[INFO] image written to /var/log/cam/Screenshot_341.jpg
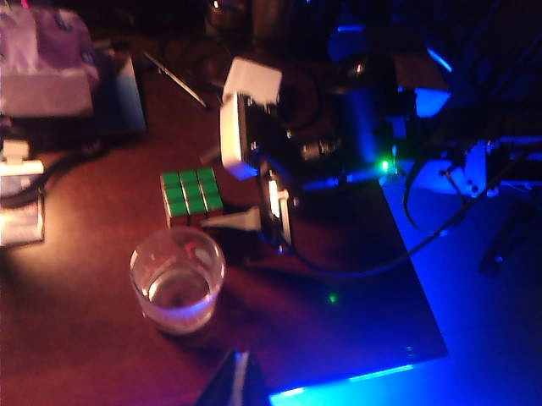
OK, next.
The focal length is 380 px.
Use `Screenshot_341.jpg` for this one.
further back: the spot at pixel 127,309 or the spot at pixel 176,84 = spot at pixel 176,84
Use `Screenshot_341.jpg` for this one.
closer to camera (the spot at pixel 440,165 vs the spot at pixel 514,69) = spot at pixel 440,165
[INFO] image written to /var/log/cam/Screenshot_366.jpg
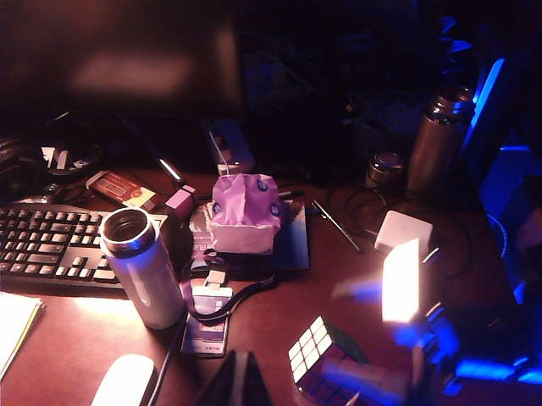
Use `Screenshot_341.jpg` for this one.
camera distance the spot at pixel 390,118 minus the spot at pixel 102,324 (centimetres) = -6.8
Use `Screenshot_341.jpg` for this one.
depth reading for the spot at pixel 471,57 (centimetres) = 192.4
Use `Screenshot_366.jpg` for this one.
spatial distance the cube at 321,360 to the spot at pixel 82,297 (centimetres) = 41.0
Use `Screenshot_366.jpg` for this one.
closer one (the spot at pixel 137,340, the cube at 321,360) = cube at 321,360
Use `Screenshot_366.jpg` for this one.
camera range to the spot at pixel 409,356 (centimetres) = 53.5
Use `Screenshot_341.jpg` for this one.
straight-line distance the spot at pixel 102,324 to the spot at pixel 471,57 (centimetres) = 209.4
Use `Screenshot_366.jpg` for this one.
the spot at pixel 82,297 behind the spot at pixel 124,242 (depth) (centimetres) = 16.9
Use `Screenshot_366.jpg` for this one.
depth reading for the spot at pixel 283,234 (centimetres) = 67.0
